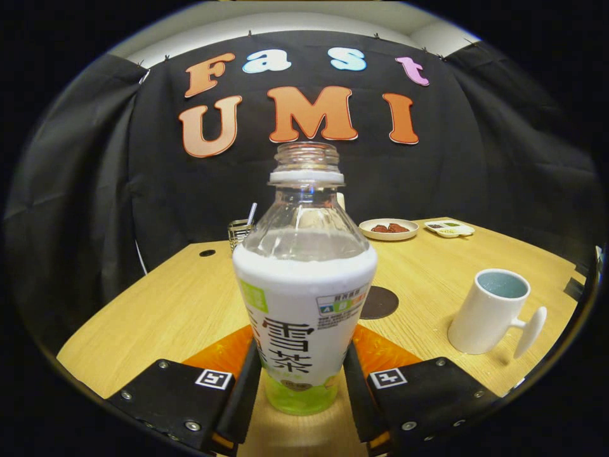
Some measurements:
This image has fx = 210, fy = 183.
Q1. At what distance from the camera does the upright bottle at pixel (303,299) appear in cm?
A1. roughly 6.9 centimetres

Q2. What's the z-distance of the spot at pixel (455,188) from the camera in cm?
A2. roughly 87.4 centimetres

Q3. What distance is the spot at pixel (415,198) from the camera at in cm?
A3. roughly 86.4 centimetres

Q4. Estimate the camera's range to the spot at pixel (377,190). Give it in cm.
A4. roughly 83.6 centimetres

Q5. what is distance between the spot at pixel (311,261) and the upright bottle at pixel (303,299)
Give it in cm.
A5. roughly 1.6 centimetres

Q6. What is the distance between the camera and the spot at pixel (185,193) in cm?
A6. roughly 78.4 centimetres

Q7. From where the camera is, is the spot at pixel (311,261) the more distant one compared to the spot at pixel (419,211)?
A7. nope

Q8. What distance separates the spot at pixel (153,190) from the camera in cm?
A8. roughly 73.5 centimetres

